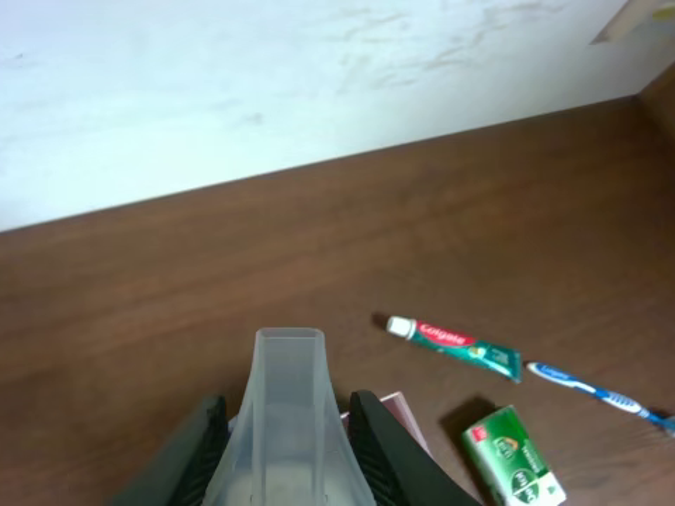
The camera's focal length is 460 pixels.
The point at (35, 352) is at a depth of 0.39 m.
Relative to the camera, the point at (153, 137) sits at a depth of 0.40 m.
Looking through the camera, the point at (96, 65) is about 0.31 m away.
The distance from the camera to the point at (609, 294) is 0.57 m.
The picture puts the point at (452, 215) at a depth of 0.57 m.
The point at (556, 391) sits 0.50 m from the camera.
The Euclidean distance from the point at (556, 391) to the point at (609, 294) measures 0.15 m.
